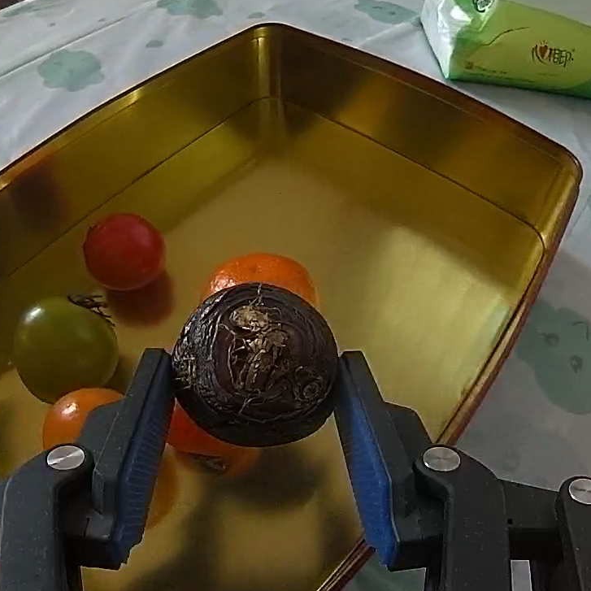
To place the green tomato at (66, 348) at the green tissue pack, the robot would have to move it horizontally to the right in the image.
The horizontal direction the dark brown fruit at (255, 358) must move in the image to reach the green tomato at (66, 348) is left.
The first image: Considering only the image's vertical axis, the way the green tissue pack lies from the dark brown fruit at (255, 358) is up.
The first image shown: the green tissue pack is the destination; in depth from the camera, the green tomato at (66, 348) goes farther
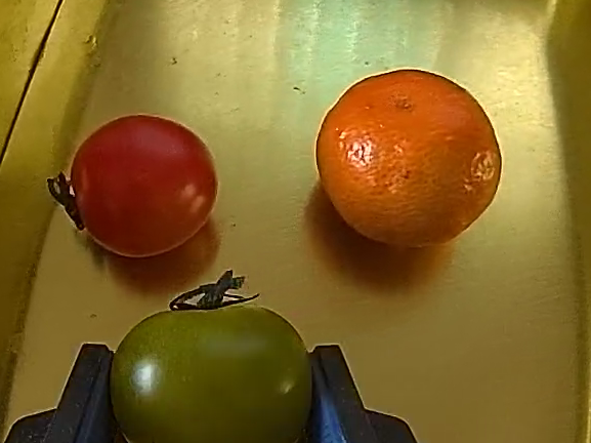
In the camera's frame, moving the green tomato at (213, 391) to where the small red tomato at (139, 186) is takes 15 mm to the left, 34 mm up and 27 mm forward.
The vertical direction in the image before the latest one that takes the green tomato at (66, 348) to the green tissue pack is up.
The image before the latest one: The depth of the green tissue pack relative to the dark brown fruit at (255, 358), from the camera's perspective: farther.
